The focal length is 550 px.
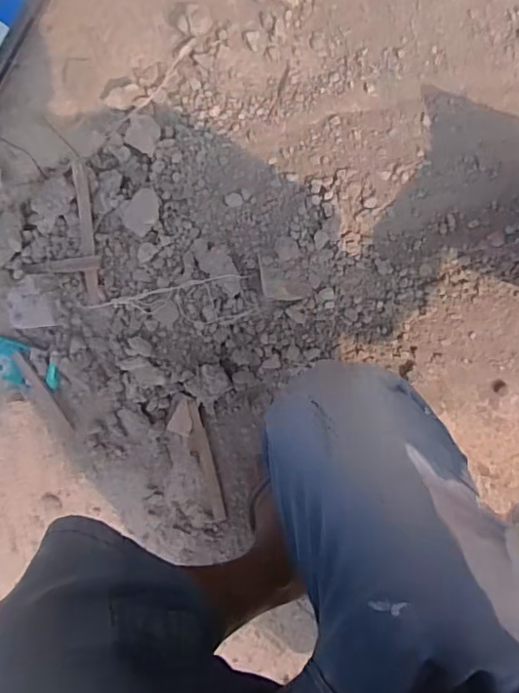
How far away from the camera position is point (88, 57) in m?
0.773

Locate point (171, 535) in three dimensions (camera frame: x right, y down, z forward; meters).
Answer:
(-0.134, 0.287, 0.840)

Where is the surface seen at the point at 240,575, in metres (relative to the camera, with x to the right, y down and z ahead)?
(-0.022, 0.263, 0.634)

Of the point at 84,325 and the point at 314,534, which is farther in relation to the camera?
the point at 84,325

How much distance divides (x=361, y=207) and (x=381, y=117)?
0.119m

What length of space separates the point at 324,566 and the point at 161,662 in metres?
0.153

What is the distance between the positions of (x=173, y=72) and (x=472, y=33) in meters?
0.395

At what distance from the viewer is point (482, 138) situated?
71.2cm

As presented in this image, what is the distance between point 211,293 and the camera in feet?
2.468

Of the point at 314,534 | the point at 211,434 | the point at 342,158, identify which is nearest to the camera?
the point at 314,534

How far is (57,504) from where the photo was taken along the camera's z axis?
2.820 ft

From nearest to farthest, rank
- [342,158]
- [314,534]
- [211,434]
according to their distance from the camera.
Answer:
[314,534]
[342,158]
[211,434]

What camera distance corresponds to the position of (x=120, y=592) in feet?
1.394

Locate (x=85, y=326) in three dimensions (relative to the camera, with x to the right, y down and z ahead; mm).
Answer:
(-246, -28, 787)

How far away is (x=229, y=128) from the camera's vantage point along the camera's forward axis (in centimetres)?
74.7

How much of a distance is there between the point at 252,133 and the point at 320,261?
201mm

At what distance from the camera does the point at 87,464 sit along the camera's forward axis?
840mm

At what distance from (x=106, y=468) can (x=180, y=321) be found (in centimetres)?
26.4

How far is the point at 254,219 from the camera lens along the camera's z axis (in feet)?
2.429

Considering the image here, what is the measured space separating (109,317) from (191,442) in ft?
0.707

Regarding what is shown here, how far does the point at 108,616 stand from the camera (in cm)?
40.4

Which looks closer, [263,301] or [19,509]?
[263,301]
